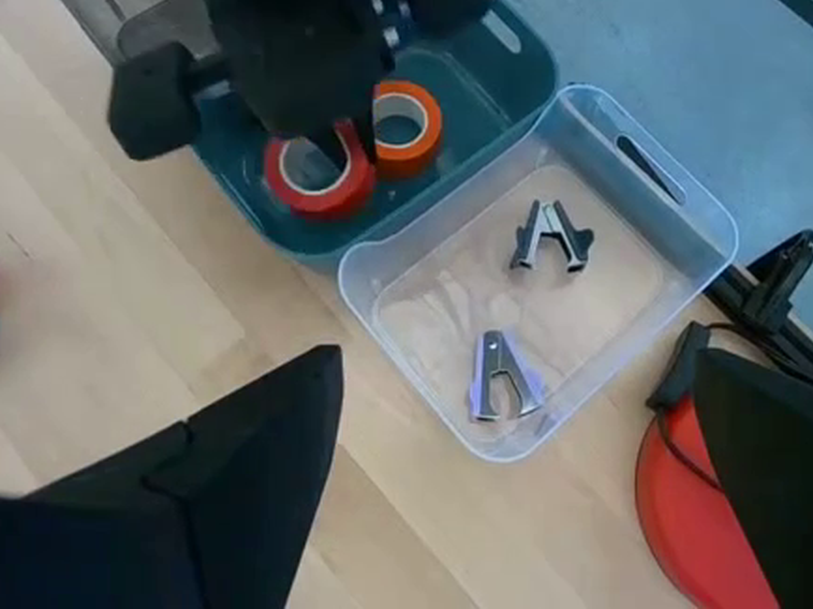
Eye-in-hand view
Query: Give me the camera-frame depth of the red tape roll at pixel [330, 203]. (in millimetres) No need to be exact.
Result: 367 mm.
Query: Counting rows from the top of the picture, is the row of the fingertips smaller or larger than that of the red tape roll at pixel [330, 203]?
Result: Larger.
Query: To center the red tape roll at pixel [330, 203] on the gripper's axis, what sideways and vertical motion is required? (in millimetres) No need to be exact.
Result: 93 mm left, then 36 mm down.
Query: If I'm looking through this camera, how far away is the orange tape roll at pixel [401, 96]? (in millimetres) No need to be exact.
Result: 409 mm.
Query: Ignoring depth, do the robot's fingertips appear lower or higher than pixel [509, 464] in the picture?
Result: Higher.
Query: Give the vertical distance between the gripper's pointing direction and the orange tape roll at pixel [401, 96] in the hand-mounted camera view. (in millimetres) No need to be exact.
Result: 21 mm up.
